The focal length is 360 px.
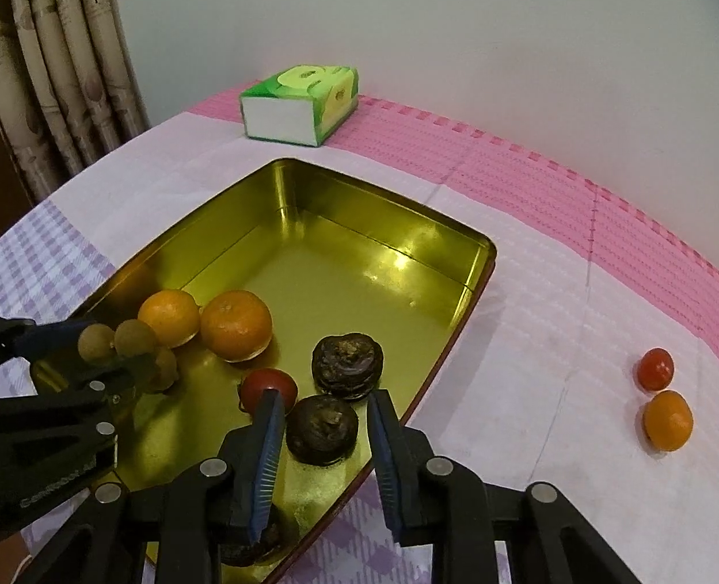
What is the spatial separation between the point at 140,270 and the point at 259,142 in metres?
0.242

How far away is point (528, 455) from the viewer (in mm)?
167

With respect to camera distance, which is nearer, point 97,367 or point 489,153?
point 97,367

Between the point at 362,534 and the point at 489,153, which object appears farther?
the point at 489,153

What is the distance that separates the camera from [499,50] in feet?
1.051

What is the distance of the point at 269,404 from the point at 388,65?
1.537 feet

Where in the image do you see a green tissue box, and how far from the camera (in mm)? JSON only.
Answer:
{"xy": [299, 102], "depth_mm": 327}

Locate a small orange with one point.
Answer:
(668, 420)

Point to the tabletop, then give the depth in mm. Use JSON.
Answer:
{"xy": [557, 321], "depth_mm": 227}

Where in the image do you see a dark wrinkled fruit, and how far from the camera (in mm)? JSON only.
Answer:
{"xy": [320, 427], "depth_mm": 154}

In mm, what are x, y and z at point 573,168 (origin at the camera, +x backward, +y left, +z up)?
(-361, -265, 153)

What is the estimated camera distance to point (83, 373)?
4.50 inches

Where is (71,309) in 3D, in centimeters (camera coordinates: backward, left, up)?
(-21.2, 22.6, -1.1)

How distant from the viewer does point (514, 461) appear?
166 millimetres

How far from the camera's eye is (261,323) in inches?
7.34

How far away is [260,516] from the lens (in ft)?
0.224

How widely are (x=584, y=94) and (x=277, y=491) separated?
0.460 meters

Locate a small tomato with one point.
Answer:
(655, 367)

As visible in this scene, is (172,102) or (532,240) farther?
(172,102)

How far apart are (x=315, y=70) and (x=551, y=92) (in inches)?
11.05

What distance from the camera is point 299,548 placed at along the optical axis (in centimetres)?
9.8

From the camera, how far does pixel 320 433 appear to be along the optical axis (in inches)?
6.03
